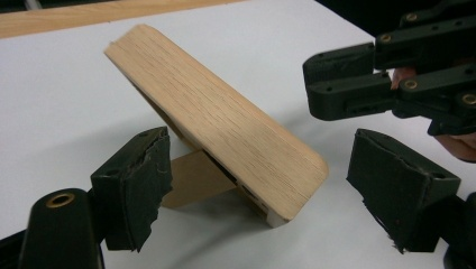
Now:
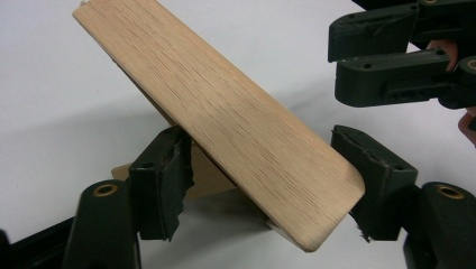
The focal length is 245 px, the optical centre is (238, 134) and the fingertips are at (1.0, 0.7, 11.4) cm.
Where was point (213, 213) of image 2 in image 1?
[219, 214]
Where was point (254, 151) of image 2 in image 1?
[244, 148]
